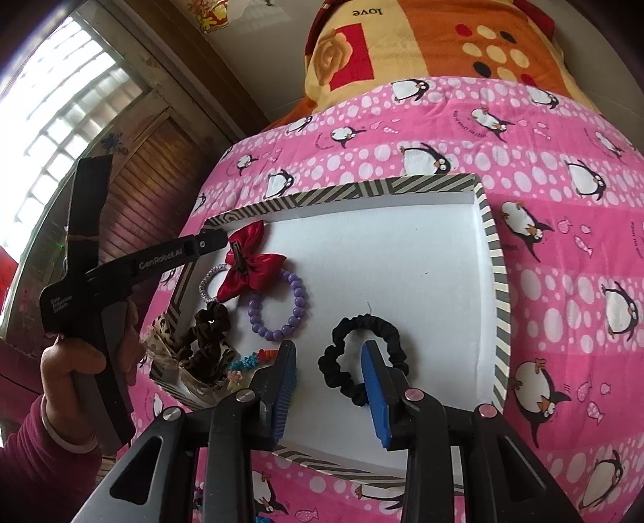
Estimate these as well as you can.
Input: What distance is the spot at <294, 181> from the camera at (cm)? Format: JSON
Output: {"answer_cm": 30.4}
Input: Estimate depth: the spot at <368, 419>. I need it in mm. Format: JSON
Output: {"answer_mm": 156}
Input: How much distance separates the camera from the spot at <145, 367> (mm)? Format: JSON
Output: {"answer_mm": 293}
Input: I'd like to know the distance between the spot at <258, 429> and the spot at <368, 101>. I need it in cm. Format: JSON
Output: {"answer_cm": 37.7}
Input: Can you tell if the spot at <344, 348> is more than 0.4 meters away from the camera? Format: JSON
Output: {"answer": false}
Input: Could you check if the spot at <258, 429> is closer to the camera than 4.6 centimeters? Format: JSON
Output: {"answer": false}
